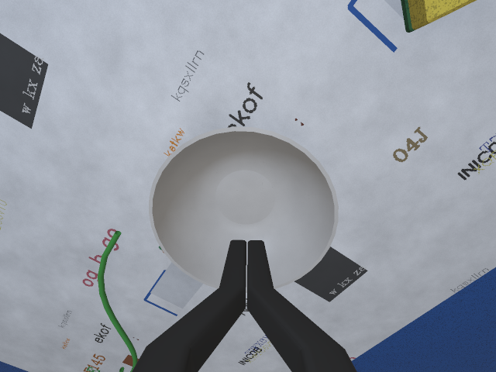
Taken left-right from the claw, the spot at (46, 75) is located 18 cm to the left.
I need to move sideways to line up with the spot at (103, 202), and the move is 16 cm to the left.
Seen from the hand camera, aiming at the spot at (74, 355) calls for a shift down.
